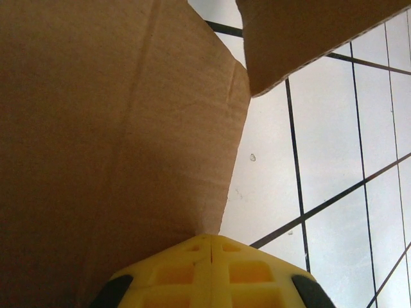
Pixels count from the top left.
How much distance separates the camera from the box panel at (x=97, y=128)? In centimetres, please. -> 7
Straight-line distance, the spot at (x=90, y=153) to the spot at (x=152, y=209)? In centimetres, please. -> 3
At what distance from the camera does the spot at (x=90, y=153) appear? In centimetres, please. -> 7
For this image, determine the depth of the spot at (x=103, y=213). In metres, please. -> 0.07
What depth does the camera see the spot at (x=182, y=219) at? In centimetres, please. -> 9
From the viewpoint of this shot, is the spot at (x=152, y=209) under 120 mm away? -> Yes
